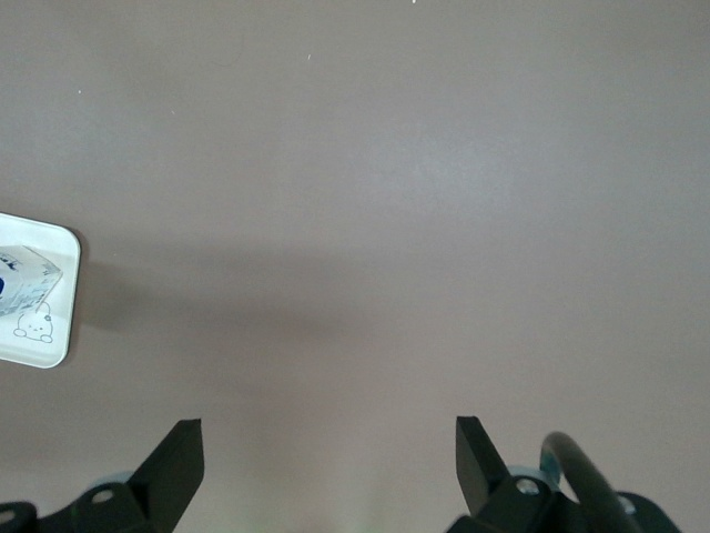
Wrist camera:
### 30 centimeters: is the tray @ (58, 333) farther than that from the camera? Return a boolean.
true

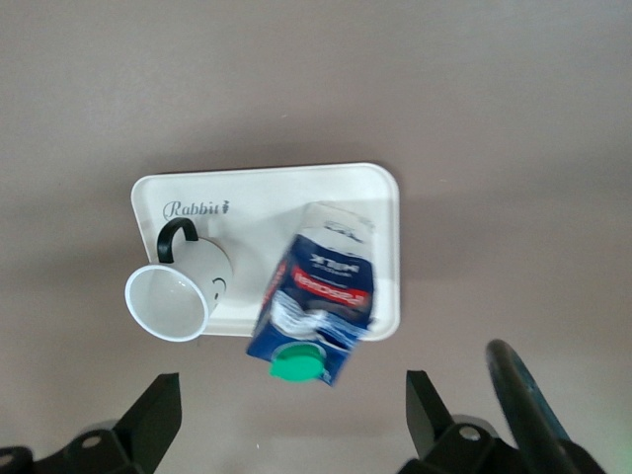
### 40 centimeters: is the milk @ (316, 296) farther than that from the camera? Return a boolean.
false

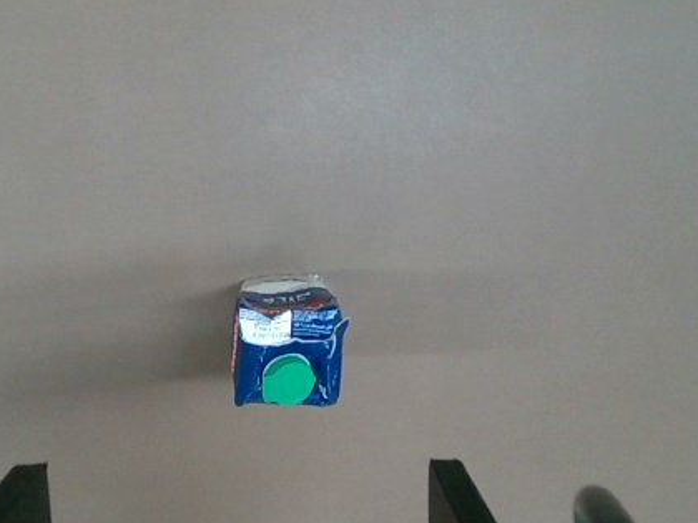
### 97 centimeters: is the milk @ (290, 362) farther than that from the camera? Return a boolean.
false

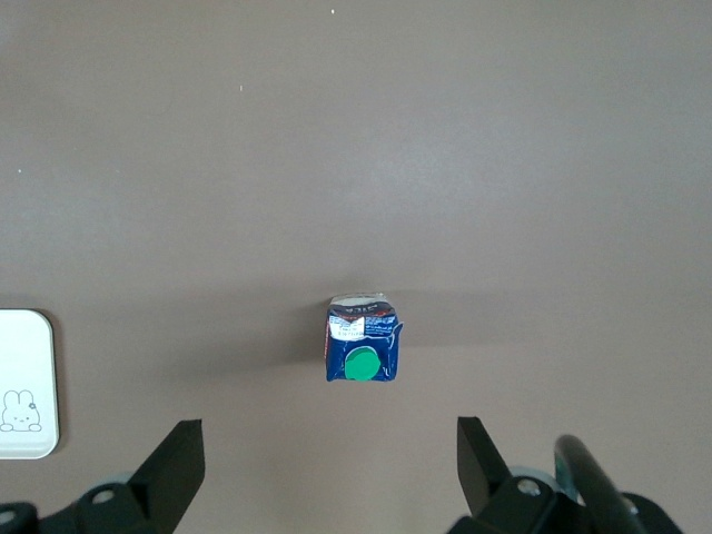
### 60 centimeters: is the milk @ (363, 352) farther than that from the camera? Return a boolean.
false

